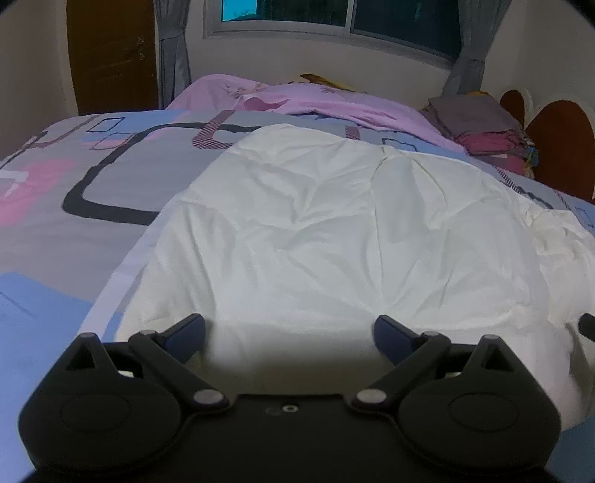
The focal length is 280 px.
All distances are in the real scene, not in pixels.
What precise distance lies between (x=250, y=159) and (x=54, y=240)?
22.9cm

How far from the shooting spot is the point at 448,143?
576 millimetres

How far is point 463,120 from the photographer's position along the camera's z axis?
42.67 inches

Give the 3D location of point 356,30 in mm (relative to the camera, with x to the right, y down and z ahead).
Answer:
(387, -1332, 1235)

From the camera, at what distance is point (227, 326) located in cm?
15.2

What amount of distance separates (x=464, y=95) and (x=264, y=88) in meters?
1.23

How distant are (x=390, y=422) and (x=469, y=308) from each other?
0.14m

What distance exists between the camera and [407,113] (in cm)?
64.6

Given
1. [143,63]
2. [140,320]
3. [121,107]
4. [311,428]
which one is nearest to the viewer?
[311,428]

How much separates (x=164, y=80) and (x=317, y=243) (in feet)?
5.66

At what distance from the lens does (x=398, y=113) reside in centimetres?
61.1

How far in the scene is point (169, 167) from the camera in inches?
12.39

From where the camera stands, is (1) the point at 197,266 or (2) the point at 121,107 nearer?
(1) the point at 197,266

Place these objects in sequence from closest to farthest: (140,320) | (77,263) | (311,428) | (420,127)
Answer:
1. (311,428)
2. (140,320)
3. (77,263)
4. (420,127)

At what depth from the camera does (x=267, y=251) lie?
17.9cm

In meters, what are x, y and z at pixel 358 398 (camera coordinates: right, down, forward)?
(0.016, 0.035, 0.059)

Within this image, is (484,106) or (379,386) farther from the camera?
(484,106)

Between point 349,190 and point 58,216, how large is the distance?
0.32m

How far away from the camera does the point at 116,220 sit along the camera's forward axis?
244mm

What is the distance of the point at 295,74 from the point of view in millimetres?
1410

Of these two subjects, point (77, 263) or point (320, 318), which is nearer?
point (320, 318)

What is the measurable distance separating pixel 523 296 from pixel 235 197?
236 millimetres

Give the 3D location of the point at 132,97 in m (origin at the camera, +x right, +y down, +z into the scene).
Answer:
(-1.097, -1.063, 1.458)
